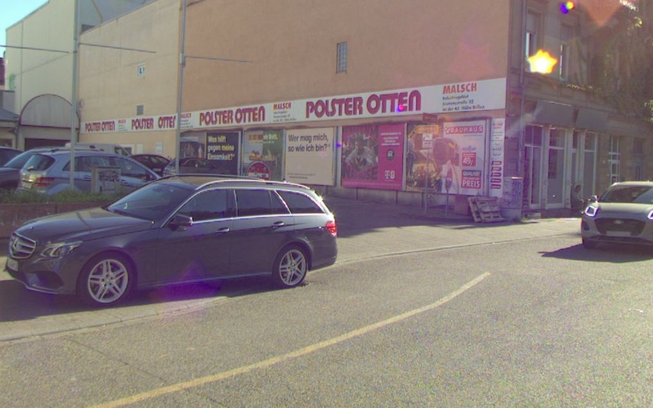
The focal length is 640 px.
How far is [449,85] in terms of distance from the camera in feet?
77.6

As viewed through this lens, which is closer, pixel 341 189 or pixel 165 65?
pixel 341 189

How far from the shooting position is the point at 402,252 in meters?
13.3

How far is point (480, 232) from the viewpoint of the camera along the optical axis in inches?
676

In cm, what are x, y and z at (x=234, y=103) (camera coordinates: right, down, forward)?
(-515, -540, 3507)

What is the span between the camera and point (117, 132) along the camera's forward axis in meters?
49.1

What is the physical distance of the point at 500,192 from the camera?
72.7 ft

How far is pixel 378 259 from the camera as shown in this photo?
477 inches

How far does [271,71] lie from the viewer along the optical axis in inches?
1271

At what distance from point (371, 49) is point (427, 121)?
279 inches

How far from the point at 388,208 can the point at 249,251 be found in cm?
1435

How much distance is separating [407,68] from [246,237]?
17889 mm

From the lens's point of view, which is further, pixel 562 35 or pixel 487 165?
pixel 562 35

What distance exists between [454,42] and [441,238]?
10.3 m

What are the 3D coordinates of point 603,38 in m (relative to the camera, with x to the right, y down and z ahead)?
(11.19, -6.49, 26.90)

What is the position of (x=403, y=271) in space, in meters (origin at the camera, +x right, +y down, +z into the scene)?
(1.24, 1.06, 10.66)

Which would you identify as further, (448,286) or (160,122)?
(160,122)

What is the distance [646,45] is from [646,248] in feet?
60.4

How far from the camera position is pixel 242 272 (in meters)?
8.73

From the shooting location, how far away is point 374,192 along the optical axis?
2678 centimetres

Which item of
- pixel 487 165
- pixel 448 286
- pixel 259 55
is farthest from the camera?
pixel 259 55

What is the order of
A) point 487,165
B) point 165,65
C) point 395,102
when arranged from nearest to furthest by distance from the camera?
point 487,165 < point 395,102 < point 165,65

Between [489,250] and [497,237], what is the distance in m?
2.72
